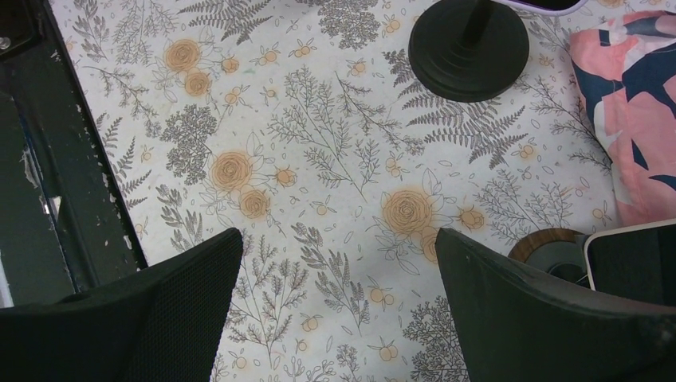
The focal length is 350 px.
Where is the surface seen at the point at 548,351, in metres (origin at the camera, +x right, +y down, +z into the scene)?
(0.043, 0.033, 0.071)

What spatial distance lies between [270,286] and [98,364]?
24.7 centimetres

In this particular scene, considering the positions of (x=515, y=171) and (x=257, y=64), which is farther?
(x=257, y=64)

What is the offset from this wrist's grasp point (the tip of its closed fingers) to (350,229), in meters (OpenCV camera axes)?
(0.009, 0.013, 0.161)

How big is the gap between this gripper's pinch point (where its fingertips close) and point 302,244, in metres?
0.168

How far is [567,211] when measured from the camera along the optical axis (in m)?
0.297

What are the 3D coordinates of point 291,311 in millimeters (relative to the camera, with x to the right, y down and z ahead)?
(-43, 101, 299)

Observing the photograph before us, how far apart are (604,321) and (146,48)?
449 mm

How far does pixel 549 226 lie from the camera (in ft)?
0.969

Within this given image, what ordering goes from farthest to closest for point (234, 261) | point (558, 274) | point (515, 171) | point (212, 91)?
point (212, 91) → point (515, 171) → point (558, 274) → point (234, 261)

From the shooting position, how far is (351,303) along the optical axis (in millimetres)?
296

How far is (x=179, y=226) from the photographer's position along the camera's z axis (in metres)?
0.326

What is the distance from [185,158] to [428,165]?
23.6 cm

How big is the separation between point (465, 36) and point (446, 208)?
0.530 ft

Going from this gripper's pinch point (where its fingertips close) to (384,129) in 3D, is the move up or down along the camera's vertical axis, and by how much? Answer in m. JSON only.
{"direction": "up", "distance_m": 0.081}

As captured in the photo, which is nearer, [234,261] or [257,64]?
[234,261]

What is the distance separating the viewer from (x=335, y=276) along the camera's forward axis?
0.302 metres

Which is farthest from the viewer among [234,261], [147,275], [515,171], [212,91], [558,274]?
[212,91]

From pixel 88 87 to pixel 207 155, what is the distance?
16.6cm

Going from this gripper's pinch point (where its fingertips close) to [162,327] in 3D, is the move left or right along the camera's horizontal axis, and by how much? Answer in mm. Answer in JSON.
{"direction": "left", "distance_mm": 44}

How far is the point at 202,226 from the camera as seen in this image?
32.4 cm

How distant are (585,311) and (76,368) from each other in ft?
0.299

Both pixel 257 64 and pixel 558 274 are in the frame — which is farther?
pixel 257 64

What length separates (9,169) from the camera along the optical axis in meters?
0.351

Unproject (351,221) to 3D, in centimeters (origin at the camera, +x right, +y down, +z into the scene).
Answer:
(0.9, 2.4, 31.2)

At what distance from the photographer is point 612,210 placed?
0.293 meters

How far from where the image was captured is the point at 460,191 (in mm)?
309
